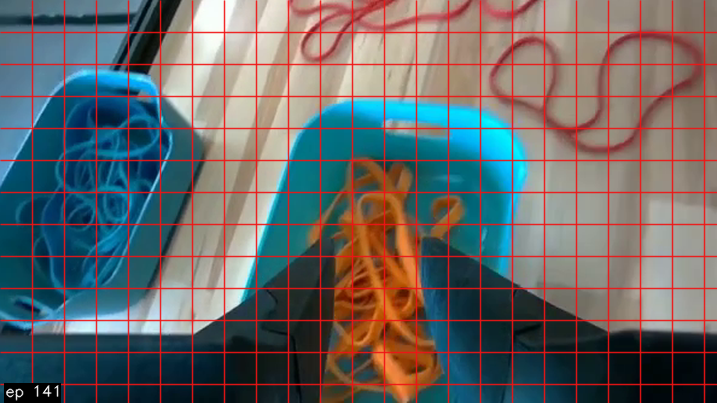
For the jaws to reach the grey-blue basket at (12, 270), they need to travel 22.4cm to the left, 7.9cm down and 11.8cm forward.
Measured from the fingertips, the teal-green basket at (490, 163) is 9.8cm away.
